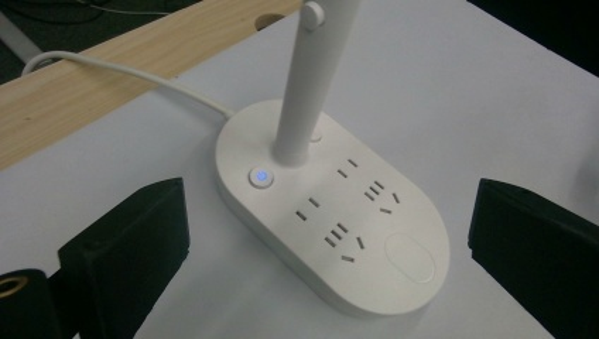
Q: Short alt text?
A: White socket base with upright stem
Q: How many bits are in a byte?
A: Eight bits
Q: I need the actual distance from the point at 95,27 to the point at 7,110, not the on-screen one. Use m. No need to be exact.
A: 1.18
Q: What's the camera depth reading for the point at 514,79, in m? No need to be exact.
A: 0.36
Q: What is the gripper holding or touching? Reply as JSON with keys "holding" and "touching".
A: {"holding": null, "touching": null}
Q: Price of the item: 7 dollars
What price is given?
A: 7 dollars
Q: How much extra depth does the blue-lit button @ 260,177 have over the stem @ 304,91, in m? No need to be exact.
A: 0.05
Q: Give an estimate of the distance between the point at 514,79 and the stem @ 304,91. Use m. No need to be exact.
A: 0.34
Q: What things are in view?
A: A white base with power sockets, a lit button, an upright stem and a cord sits on a table between two dark gripper fingers.
